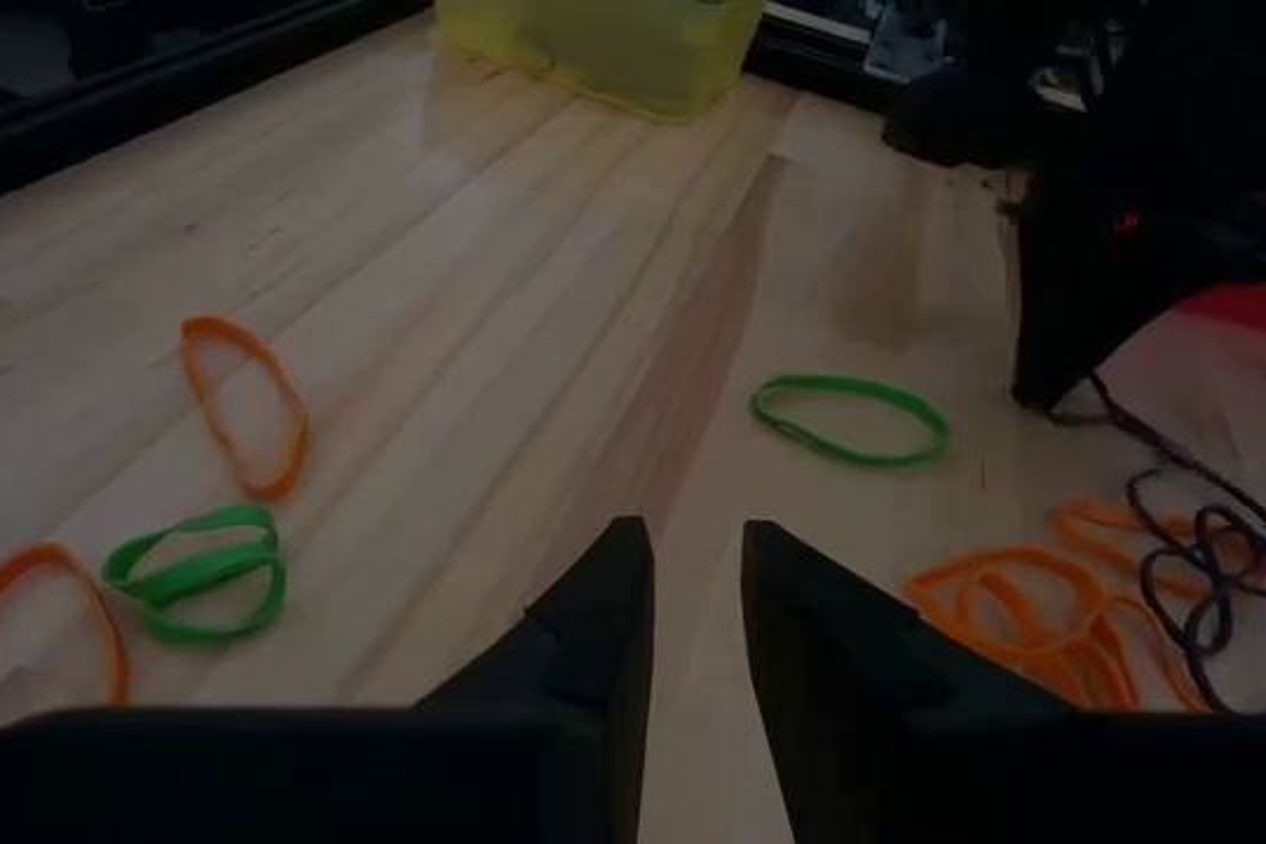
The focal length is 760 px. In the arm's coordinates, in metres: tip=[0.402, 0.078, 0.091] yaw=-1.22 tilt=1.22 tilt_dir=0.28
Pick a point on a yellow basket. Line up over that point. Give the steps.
Yellow basket: pixel (648, 55)
Going straight down, the gripper lands at: (606, 817)
Gap right in the image ≈ 0.001 m
Gap up in the image ≈ 0.373 m
Image right, in the arm's axes = (cos(yaw), sin(yaw)) = (cos(-1.22), sin(-1.22)) = (0.344, -0.939)
Image up, in the arm's axes = (-sin(yaw), cos(yaw)) = (0.939, 0.344)
Move = gap right × image right + gap up × image up = 0.001 × (0.344, -0.939) + 0.373 × (0.939, 0.344) = (0.351, 0.127) m
New position = tip + move = (0.402, 0.078) + (0.351, 0.127) = (0.753, 0.205) m
Length of the move = √(0.351² + 0.127²) = 0.373 m
Lined up before moving (within 0.02 m)? 0.373 ≥ 0.02, so no
